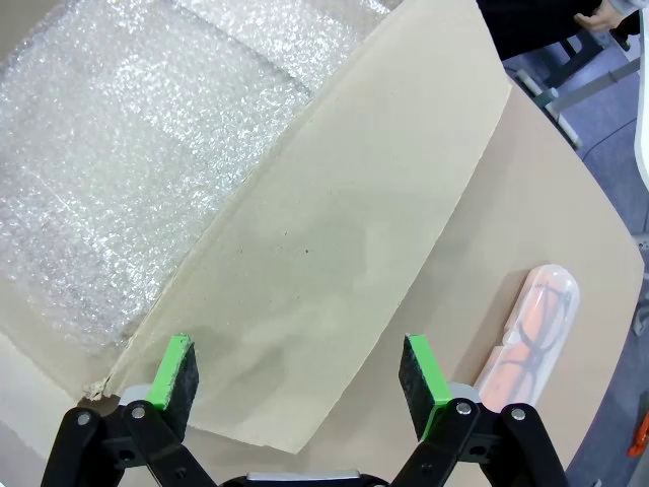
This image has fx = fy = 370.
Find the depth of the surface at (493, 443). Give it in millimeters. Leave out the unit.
88
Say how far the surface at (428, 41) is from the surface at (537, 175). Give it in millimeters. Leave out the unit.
198
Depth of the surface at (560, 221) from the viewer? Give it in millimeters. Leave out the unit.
318
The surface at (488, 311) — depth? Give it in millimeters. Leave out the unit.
284
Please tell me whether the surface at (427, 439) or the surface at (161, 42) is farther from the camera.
surface at (161, 42)
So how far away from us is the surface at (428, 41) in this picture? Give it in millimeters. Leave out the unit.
194
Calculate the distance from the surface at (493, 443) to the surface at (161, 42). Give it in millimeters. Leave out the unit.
309
